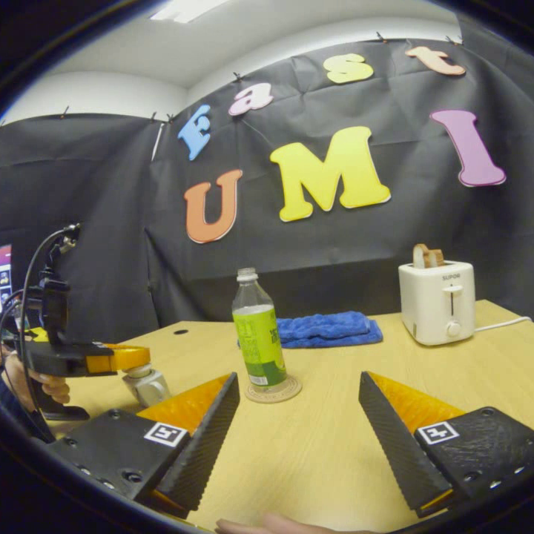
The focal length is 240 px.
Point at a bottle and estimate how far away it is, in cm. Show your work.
Position in the image: (254, 308)
Edges: (237, 332), (276, 325)
Span in the image = sqrt((276 - 237)**2 + (332 - 325)**2) = 40 px
Actual span ~ 5.6 cm
Depth = focal length * actual span / span in the image = 240 * 5.6 / 40 = 33.6 cm
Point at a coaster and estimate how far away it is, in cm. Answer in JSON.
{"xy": [286, 390], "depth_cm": 32.8}
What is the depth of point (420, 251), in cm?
45.9
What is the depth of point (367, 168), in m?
0.63
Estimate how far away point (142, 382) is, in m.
0.25
